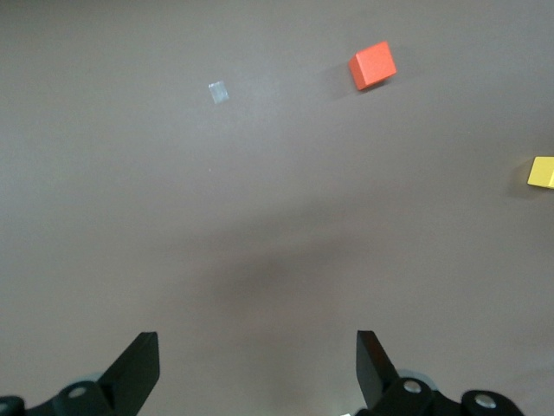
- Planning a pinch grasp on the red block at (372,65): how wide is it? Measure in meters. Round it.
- about 0.06 meters
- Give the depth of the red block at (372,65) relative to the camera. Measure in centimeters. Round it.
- about 50 centimeters
